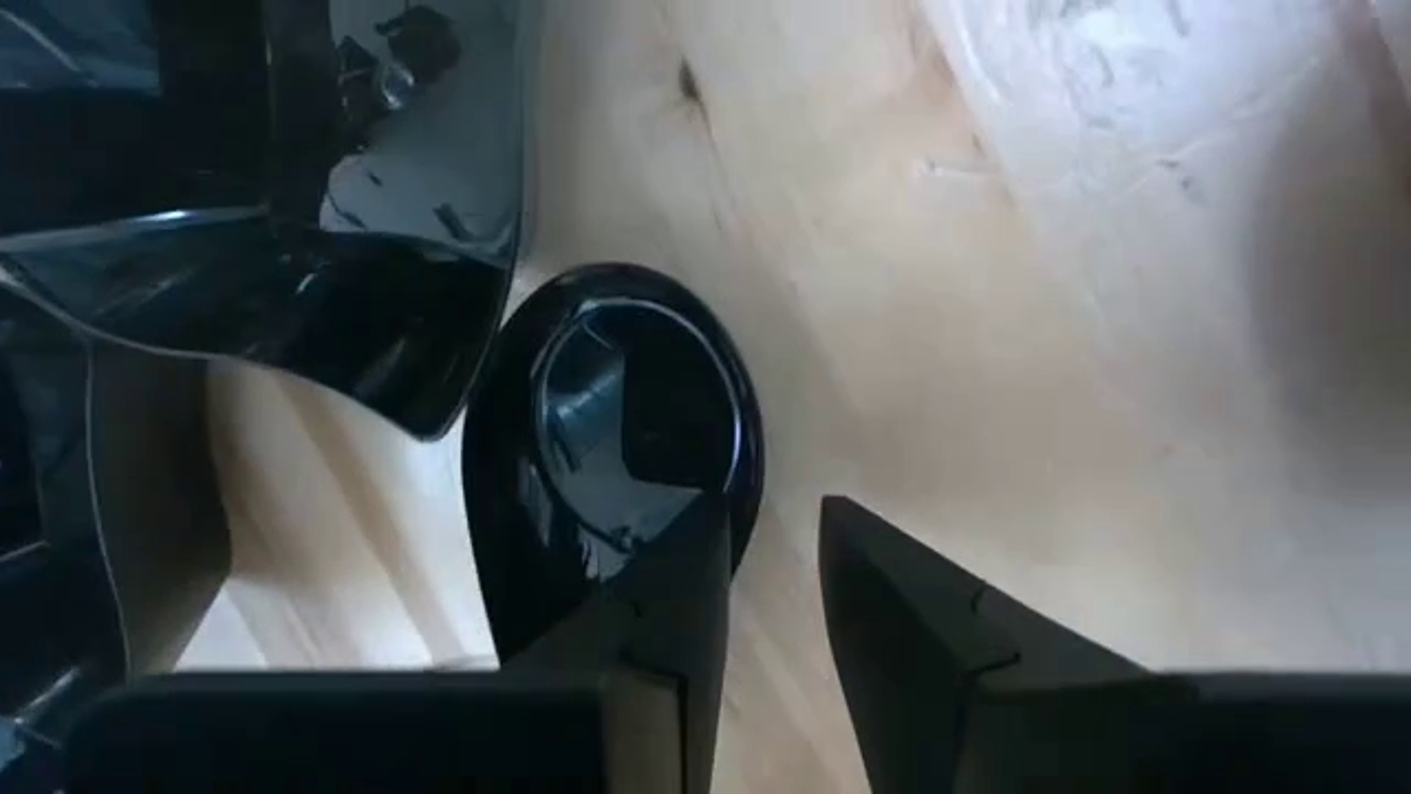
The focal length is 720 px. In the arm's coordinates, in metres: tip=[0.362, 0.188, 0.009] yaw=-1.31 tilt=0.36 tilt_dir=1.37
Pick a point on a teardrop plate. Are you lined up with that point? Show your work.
Teardrop plate: at (587, 477)
Going straight down, the gripper lands at: (793, 505)
Offset right in the picture ≈ -0.031 m
Offset up in the picture ≈ 0.004 m
Picture right, in the arm's axes = (cos(yaw), sin(yaw)) = (cos(-1.31), sin(-1.31)) = (0.258, -0.966)
Picture up, in the arm's axes = (-sin(yaw), cos(yaw)) = (0.966, 0.258)
Move = offset right * picture right + offset up * picture up = -0.031 * (0.258, -0.966) + 0.004 * (0.966, 0.258) = (-0.004, 0.031) m
Goal = tip + move = (0.362, 0.188) + (-0.004, 0.031) = (0.358, 0.219) m
Distance to move = sqrt((-0.004)^2 + 0.031^2) = 0.031 m
Lined up (within 0.02 m)? 0.031 >= 0.02, so no
